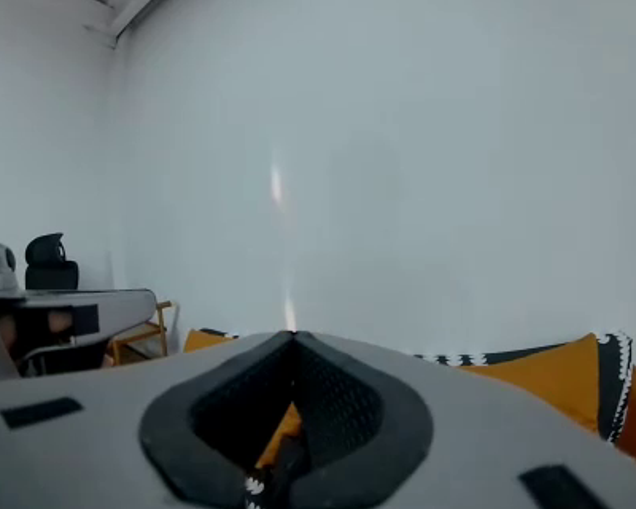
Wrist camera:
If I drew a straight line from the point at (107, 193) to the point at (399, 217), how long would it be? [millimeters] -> My estimate is 1804 mm.
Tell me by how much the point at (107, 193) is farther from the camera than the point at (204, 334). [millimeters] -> 415 mm.
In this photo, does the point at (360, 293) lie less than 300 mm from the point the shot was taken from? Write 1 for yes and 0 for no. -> 0
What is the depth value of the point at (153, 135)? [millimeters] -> Its depth is about 1020 mm.
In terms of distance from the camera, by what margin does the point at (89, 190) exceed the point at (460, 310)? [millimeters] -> Roughly 536 mm farther from the camera.
